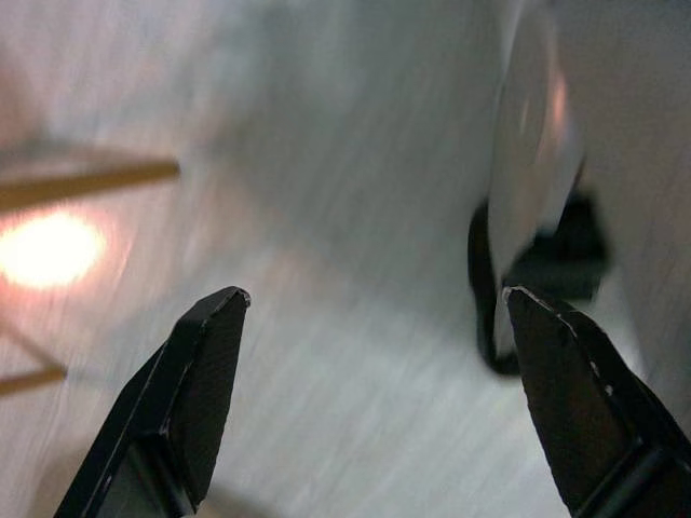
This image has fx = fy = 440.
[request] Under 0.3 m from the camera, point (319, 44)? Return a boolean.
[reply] False
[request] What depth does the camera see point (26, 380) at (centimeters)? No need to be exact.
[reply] 56 cm.
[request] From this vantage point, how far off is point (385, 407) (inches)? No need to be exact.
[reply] 20 in.
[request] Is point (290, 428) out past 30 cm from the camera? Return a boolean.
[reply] True
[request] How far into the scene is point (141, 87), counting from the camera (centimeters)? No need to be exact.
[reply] 43 cm.
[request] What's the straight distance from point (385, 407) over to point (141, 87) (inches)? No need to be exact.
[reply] 17 in.
